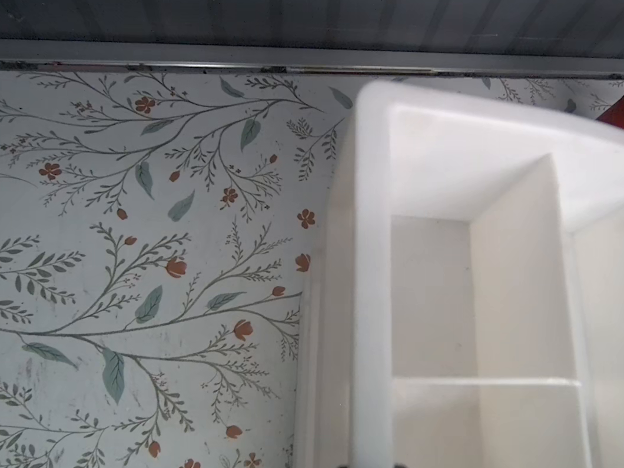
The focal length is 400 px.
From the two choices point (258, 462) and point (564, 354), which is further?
point (258, 462)

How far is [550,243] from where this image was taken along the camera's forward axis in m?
0.136

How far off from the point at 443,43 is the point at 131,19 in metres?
0.323

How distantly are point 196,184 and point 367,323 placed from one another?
310mm

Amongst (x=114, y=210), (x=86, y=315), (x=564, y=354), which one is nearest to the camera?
(x=564, y=354)

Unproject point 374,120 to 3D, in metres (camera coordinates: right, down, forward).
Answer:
(0.019, -0.030, 0.114)

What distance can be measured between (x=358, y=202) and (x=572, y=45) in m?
0.532

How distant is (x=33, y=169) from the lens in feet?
1.199

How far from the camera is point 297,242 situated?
0.365 meters

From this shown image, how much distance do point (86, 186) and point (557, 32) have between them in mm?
523

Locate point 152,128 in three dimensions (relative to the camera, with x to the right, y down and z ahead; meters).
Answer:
(-0.138, -0.087, 0.385)

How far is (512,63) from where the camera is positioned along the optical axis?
1.502ft

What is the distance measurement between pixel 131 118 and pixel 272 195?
0.139 meters

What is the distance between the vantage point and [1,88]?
1.260 ft

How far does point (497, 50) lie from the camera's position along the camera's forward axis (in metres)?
0.471

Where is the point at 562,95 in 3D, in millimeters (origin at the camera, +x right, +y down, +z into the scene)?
(298, -154, 441)

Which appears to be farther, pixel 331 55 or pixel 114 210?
pixel 331 55

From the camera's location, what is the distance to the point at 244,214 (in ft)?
1.209

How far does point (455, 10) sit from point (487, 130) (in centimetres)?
35.2

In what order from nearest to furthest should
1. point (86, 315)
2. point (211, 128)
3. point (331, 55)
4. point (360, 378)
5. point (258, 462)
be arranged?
1. point (360, 378)
2. point (258, 462)
3. point (86, 315)
4. point (211, 128)
5. point (331, 55)

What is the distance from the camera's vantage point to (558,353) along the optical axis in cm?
12.8

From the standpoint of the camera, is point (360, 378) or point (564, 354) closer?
point (360, 378)

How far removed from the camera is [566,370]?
0.408 feet
